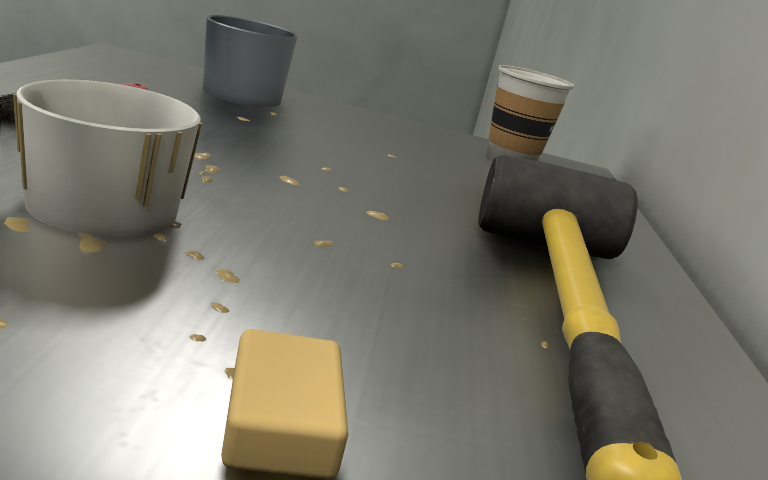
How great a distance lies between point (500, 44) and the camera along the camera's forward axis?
3.013 m

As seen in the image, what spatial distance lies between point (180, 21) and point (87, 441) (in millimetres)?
3285

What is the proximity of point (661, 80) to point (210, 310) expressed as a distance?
0.603m

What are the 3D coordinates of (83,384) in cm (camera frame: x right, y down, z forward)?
(-10.9, 5.2, 26.3)

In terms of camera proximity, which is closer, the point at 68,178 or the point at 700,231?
the point at 68,178

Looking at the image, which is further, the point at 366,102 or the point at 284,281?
the point at 366,102

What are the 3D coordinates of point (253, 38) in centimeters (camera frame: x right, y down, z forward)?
(-12.3, -19.0, 68.3)

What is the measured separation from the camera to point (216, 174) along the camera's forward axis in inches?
19.87

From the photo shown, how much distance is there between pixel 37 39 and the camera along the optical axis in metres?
3.336

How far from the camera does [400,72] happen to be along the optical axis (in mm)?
3224

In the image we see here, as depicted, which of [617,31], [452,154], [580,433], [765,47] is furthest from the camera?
[617,31]

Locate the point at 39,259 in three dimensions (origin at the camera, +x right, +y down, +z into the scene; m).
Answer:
(-0.161, 0.009, 0.339)

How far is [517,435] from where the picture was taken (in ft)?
0.969

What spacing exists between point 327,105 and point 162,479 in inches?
23.98

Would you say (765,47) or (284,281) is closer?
(284,281)

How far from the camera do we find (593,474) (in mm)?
261

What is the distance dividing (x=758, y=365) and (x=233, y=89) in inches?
20.01

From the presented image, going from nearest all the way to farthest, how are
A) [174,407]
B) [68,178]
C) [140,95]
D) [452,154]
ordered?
[174,407] < [68,178] < [140,95] < [452,154]

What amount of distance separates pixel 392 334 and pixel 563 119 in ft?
3.207

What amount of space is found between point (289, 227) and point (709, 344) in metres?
0.260

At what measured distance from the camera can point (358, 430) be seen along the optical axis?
0.901 ft

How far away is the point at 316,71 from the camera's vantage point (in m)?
3.259

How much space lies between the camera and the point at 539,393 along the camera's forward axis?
330 mm
